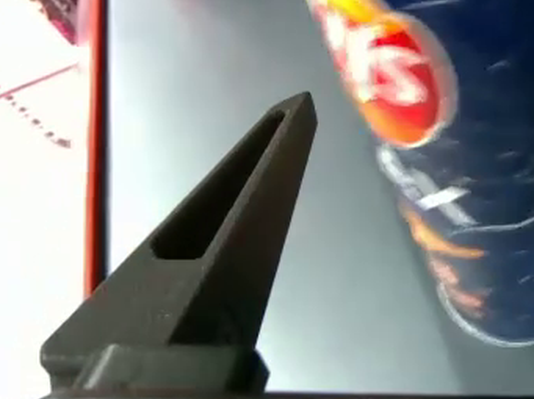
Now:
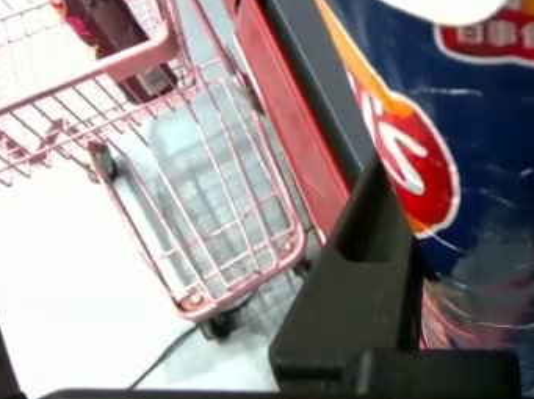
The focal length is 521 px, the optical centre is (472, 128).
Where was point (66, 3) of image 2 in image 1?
[45, 8]
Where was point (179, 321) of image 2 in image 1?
hidden
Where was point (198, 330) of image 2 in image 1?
hidden
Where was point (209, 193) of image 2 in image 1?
hidden
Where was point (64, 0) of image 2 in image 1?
[43, 6]
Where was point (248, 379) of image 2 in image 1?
hidden
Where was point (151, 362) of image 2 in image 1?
hidden
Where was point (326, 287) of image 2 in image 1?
on the gripper
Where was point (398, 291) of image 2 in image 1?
on the gripper
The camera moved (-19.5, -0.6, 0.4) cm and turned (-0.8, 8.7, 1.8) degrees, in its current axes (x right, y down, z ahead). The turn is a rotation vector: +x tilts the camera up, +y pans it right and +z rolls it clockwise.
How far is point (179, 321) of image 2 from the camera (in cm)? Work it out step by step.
Match in image 1: hidden, so can't triangulate
Depth ≈ 105.6 cm
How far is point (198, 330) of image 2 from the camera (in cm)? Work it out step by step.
Match in image 1: hidden, so can't triangulate
Depth ≈ 105.0 cm
